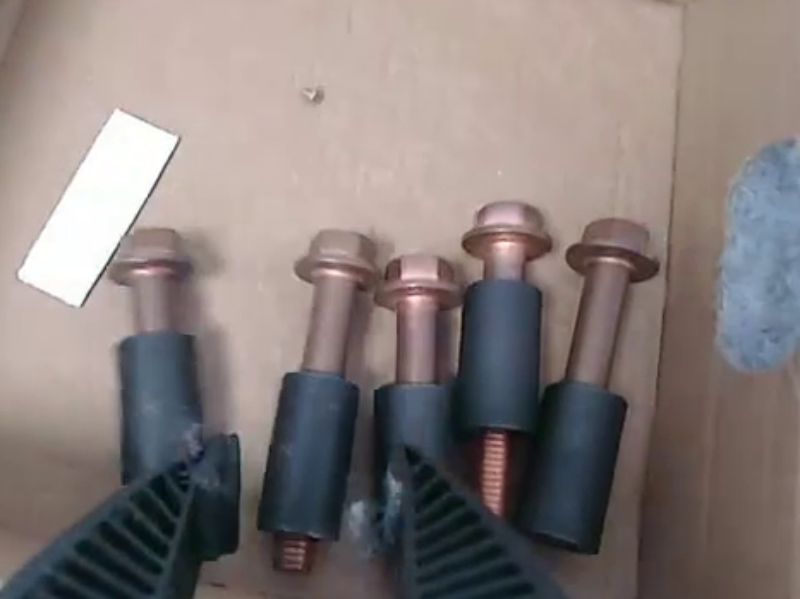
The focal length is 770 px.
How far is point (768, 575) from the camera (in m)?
0.137
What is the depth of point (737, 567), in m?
0.145
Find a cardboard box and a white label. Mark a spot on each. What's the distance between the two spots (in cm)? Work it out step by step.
Cardboard box: pixel (509, 78), depth ≈ 20.7 cm
White label: pixel (100, 206), depth ≈ 18.8 cm
Difference in the image plane ≈ 11.1 cm
Depth difference = 20.7 - 18.8 = 1.9 cm
Distance = √(difference in the image plane² + depth difference²) = √(11.1² + 1.9²) = 11.3 cm
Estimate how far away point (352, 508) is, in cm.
17.5
